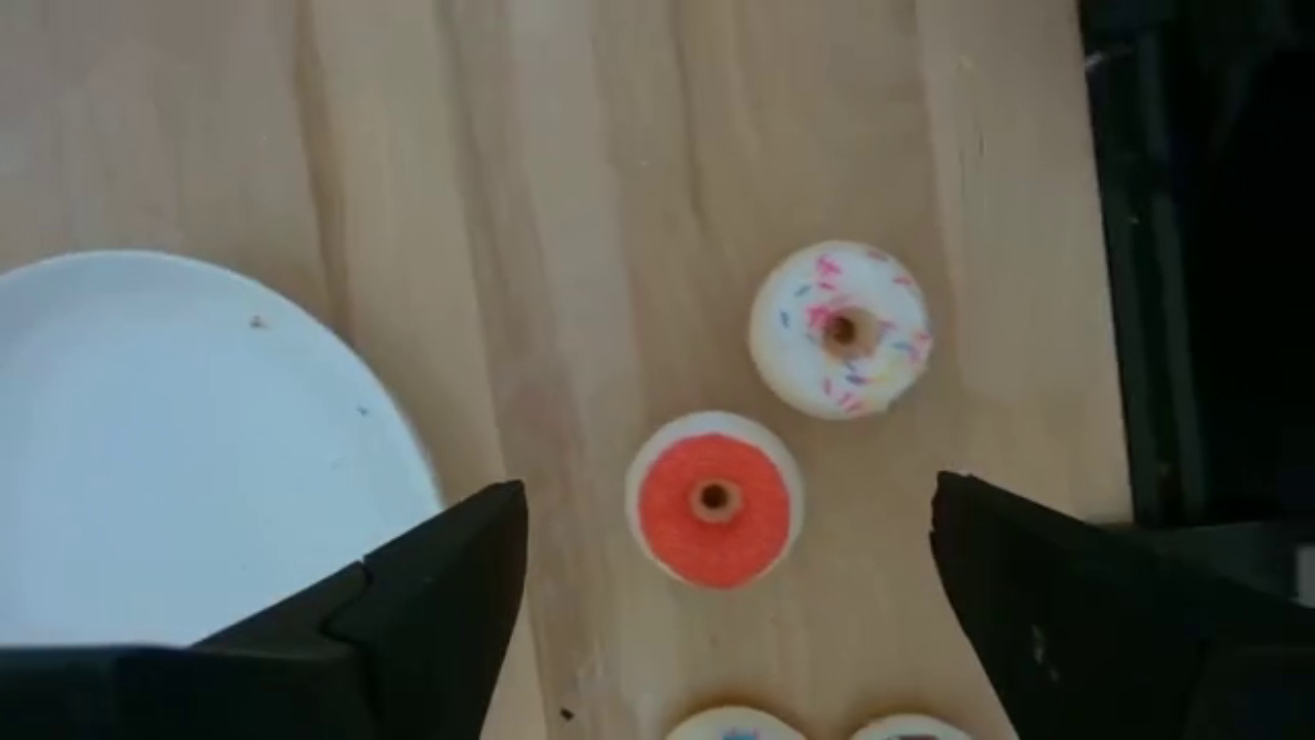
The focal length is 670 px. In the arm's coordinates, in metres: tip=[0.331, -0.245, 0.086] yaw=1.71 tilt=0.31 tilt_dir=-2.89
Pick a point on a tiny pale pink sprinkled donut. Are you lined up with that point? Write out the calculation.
Tiny pale pink sprinkled donut: at (841, 331)
Spot straight below the gripper: (710, 439)
Offset right in the picture ≈ 0.035 m
Offset up in the picture ≈ 0.029 m
Picture right, in the arm's axes = (cos(yaw), sin(yaw)) = (cos(1.71), sin(1.71)) = (-0.139, 0.990)
Picture up, in the arm's axes = (-sin(yaw), cos(yaw)) = (-0.990, -0.139)
Move = offset right * picture right + offset up * picture up = 0.035 * (-0.139, 0.990) + 0.029 * (-0.990, -0.139) = (-0.034, 0.031) m
New position = tip + move = (0.331, -0.245) + (-0.034, 0.031) = (0.297, -0.214) m
Distance to move = sqrt((-0.034)^2 + 0.031^2) = 0.046 m
Lined up (within 0.02 m)? 0.046 >= 0.02, so no
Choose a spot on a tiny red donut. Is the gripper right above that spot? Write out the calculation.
Tiny red donut: at (716, 500)
Spot straight below the gripper: (710, 439)
Offset right in the picture ≈ 0.002 m
Offset up in the picture ≈ -0.016 m
Picture right, in the arm's axes = (cos(yaw), sin(yaw)) = (cos(1.71), sin(1.71)) = (-0.139, 0.990)
Picture up, in the arm's axes = (-sin(yaw), cos(yaw)) = (-0.990, -0.139)
Move = offset right * picture right + offset up * picture up = 0.002 * (-0.139, 0.990) + (-0.016) * (-0.990, -0.139) = (0.016, 0.004) m
New position = tip + move = (0.331, -0.245) + (0.016, 0.004) = (0.347, -0.241) m
Distance to move = sqrt(0.016^2 + 0.004^2) = 0.016 m
Lined up (within 0.02 m)? 0.016 < 0.02, so yes
